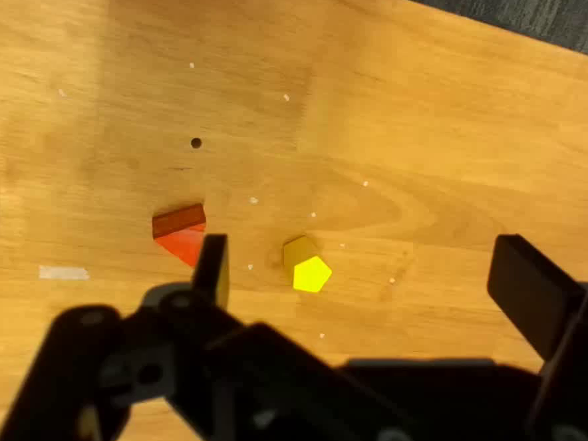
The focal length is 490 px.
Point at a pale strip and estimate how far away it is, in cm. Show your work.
Location: (63, 272)
Edges: (39, 272), (87, 274)
Span in pixels = sqrt((87 - 39)**2 + (274 - 272)**2) = 48 px
True span ~ 4.2 cm
Distance from the camera = focal length * true span / span in pixels = 490 * 4.2 / 48 = 42.9 cm
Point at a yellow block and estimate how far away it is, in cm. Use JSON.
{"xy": [306, 265], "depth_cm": 47.5}
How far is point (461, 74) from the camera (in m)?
0.457
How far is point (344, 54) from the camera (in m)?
0.425
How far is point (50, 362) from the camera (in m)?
0.092
